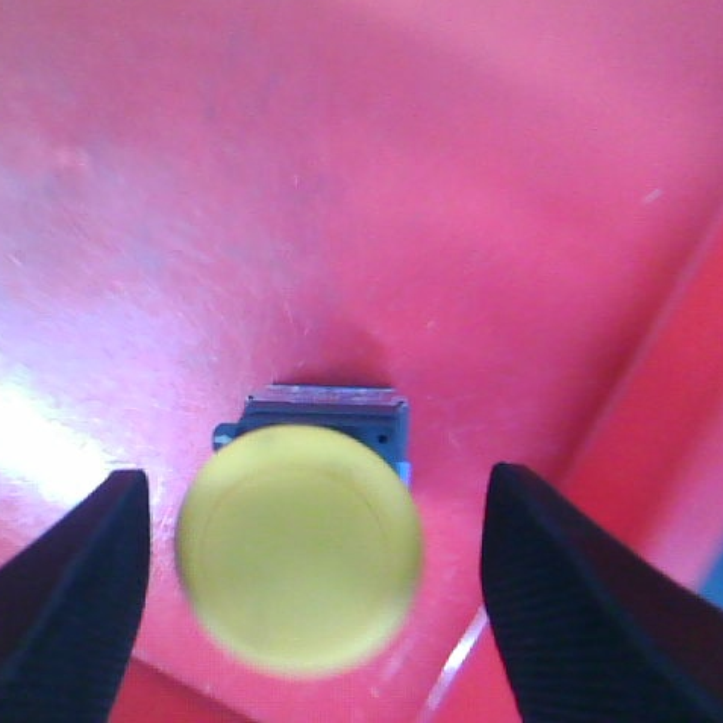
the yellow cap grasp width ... 1.5 inches
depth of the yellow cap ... 4.4 inches
